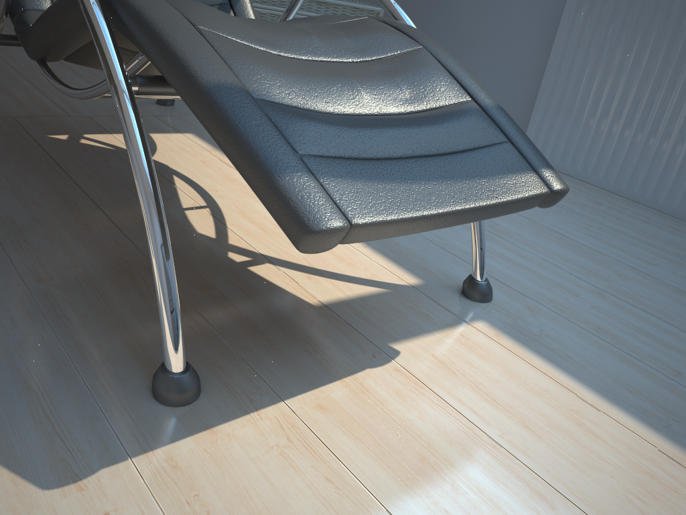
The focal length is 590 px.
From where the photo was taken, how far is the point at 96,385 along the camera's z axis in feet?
3.01

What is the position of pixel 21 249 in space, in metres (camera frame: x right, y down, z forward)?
(-0.68, -0.02, 1.25)

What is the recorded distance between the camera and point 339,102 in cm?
101

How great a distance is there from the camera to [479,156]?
106 cm

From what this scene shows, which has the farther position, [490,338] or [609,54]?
[609,54]

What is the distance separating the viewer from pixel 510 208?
1.02 m

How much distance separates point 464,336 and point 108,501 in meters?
0.75

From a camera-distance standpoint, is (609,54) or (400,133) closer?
(400,133)

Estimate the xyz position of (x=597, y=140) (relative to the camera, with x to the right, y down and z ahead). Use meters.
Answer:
(1.06, -0.49, 2.47)

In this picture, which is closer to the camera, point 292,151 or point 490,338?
point 292,151

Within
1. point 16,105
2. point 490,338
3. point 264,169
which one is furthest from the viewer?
point 16,105

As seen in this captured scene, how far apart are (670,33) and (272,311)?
75.9 inches

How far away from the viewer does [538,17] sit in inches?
107

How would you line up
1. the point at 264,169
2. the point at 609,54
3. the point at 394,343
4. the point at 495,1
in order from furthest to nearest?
the point at 495,1, the point at 609,54, the point at 394,343, the point at 264,169

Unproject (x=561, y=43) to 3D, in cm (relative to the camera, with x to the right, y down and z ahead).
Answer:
(93, -91, 253)

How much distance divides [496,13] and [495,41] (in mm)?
129

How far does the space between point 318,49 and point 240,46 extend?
213mm

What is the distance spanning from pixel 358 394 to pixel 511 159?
1.66 feet

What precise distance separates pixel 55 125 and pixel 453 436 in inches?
68.5

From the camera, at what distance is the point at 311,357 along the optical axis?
1.08 m

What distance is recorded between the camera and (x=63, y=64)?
2900 mm

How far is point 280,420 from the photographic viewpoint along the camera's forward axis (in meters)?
0.92

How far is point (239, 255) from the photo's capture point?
1.39 m
